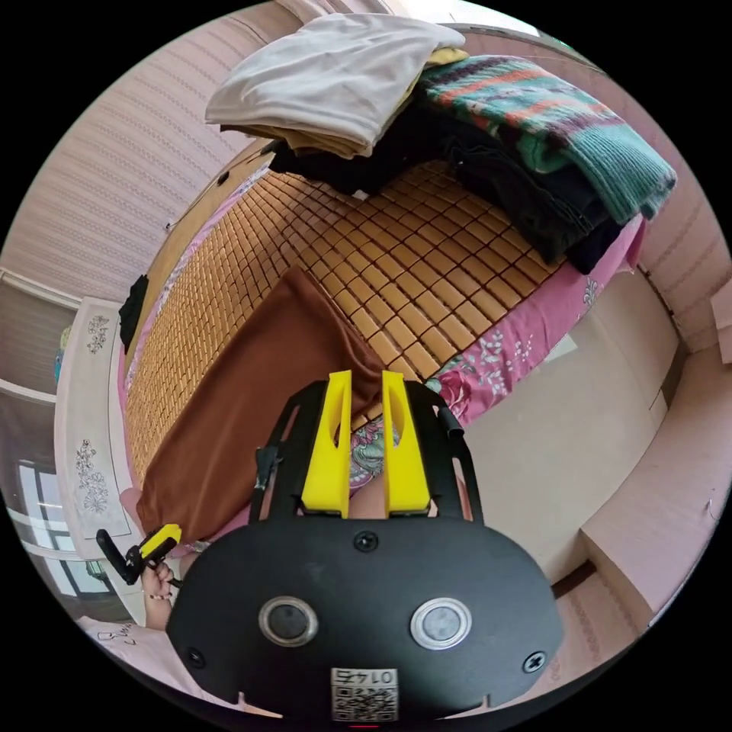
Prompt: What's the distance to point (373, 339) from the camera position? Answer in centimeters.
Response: 27 centimeters

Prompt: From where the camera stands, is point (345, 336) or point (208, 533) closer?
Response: point (345, 336)

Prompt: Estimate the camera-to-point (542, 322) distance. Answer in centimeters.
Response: 21 centimeters

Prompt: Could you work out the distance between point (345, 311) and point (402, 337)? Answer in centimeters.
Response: 9 centimeters

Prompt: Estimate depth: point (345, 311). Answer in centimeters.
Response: 29 centimeters

